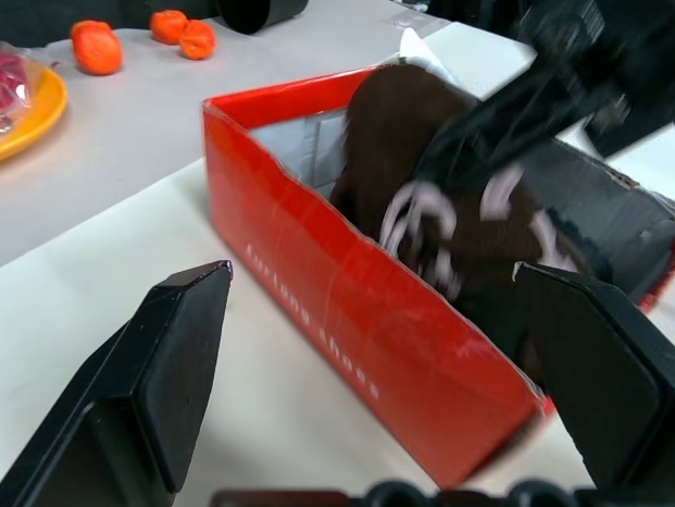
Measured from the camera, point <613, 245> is 18.8 centimeters away.
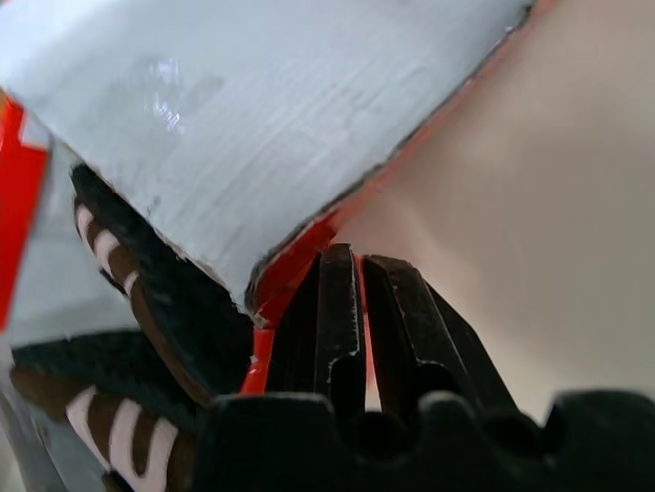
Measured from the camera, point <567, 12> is 13.9 centimeters away.
